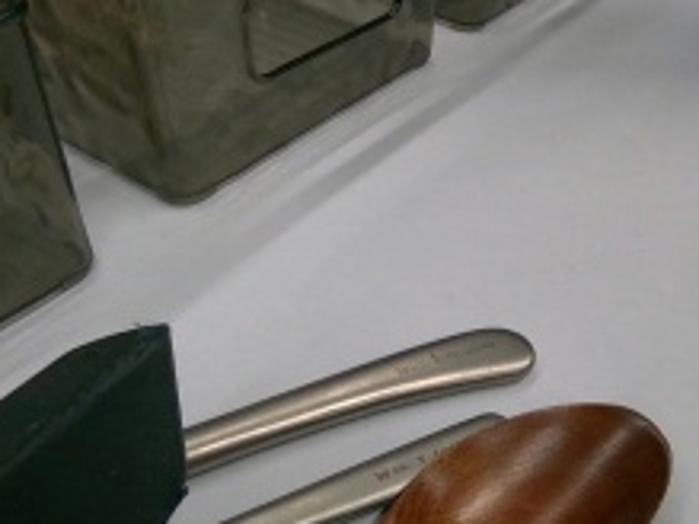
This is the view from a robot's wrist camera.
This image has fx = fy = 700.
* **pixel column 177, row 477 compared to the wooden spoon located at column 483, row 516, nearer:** pixel column 177, row 477
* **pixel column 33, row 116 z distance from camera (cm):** 18.3
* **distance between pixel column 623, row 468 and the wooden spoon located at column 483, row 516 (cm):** 3.4
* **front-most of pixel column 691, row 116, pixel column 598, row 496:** pixel column 598, row 496
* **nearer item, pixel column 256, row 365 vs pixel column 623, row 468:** pixel column 623, row 468
